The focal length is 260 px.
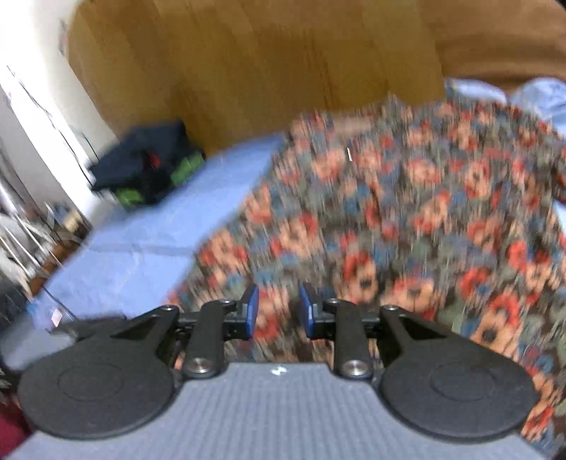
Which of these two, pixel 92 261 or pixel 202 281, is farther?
pixel 92 261

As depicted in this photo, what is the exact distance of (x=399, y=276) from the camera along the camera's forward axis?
16.1 cm

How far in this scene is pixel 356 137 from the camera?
1.132 ft

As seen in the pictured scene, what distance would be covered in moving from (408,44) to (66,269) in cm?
84.5

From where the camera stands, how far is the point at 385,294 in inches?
6.13

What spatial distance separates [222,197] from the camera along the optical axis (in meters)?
0.398

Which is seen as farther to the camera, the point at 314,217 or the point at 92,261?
the point at 92,261

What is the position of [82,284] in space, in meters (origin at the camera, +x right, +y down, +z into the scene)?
(-0.371, 0.108, 0.392)

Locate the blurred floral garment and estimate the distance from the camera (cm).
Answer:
[407,212], 20.1 cm

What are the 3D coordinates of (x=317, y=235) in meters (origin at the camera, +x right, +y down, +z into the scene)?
(0.033, 0.006, 0.220)

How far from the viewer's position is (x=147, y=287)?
306 mm

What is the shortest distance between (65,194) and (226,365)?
891 millimetres

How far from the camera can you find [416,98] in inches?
13.99

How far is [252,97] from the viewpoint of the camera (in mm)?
455

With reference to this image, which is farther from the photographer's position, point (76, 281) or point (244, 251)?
point (76, 281)

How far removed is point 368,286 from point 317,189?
0.116 m

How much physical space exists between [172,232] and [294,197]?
0.718 feet

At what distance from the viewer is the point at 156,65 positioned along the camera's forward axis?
0.437m
